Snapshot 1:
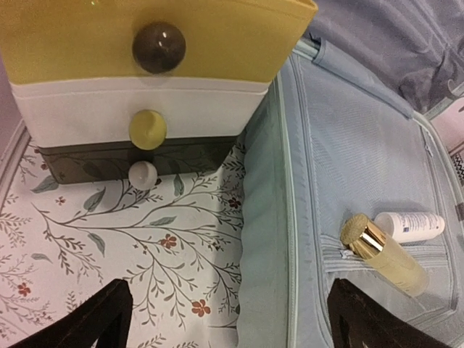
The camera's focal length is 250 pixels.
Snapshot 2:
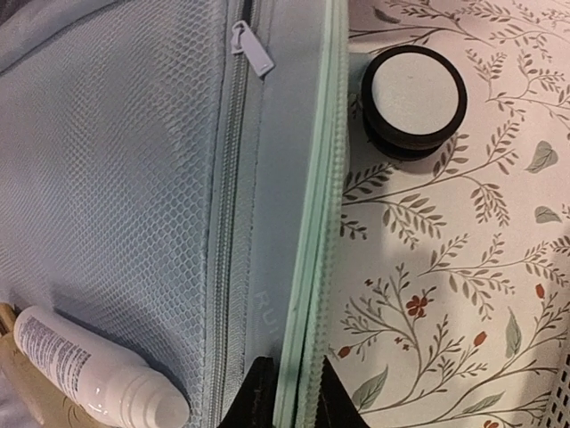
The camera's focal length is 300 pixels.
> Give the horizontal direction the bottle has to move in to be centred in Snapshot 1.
left
